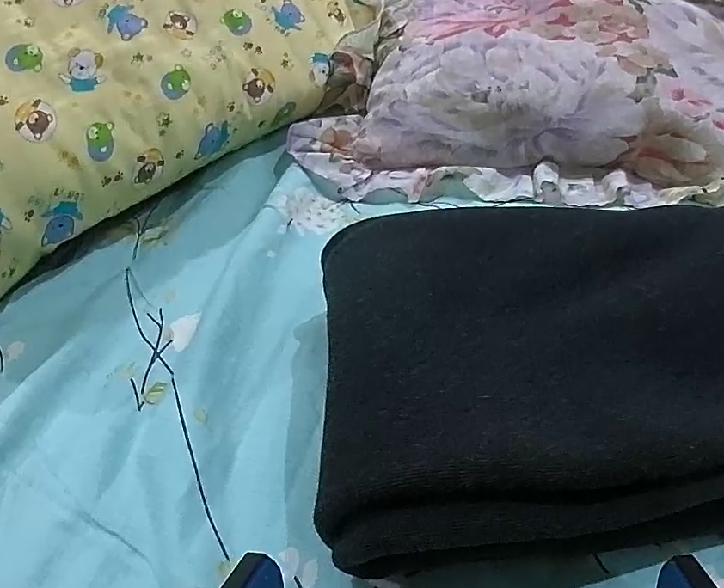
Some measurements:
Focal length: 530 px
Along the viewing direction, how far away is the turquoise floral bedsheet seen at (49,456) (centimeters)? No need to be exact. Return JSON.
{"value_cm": 22}
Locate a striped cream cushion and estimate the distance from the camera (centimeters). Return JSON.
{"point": null, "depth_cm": null}
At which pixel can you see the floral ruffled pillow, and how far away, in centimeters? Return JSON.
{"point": [566, 87], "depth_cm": 39}
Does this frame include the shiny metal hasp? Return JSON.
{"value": false}
